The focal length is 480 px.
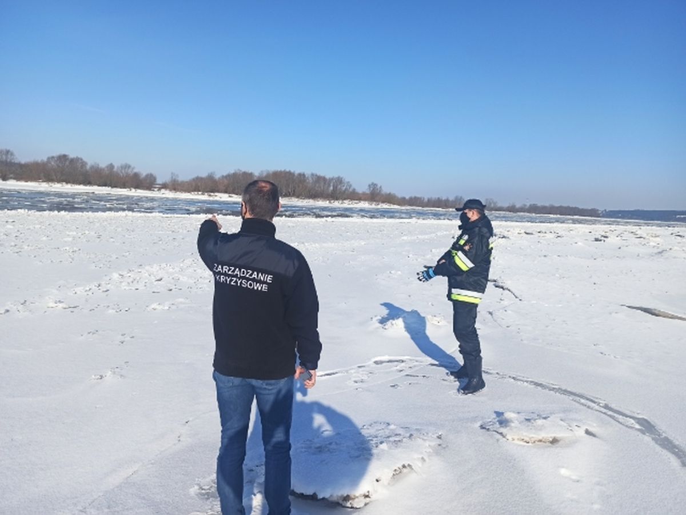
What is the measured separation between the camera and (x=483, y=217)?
4750 millimetres

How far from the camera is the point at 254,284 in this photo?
8.00 ft

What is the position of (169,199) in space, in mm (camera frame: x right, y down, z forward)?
(-19108, -6422, 52938)

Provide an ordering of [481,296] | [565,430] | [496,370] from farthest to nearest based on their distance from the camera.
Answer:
[496,370] > [481,296] > [565,430]

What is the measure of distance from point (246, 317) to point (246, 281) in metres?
0.19

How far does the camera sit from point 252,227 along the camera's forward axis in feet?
8.20

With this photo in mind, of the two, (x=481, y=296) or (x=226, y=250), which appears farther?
(x=481, y=296)

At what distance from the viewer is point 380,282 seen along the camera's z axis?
10.3m

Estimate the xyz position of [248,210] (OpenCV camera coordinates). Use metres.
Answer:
(-0.49, -0.25, 2.53)

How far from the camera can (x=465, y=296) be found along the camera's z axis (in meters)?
4.76

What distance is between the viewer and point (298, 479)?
3.05 m

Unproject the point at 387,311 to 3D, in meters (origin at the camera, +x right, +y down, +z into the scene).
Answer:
(0.75, 0.89, 8.00)

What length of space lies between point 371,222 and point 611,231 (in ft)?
48.9

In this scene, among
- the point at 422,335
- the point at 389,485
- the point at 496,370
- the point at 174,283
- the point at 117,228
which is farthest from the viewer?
the point at 117,228

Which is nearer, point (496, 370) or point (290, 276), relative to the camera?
point (290, 276)

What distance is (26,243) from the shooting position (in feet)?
40.8

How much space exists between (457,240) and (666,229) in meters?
41.5

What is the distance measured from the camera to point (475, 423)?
13.1 feet

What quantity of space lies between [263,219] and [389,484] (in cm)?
186

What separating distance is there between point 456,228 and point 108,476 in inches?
1066

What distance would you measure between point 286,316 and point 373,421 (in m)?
1.90

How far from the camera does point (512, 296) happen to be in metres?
9.42

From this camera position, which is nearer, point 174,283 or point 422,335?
point 422,335
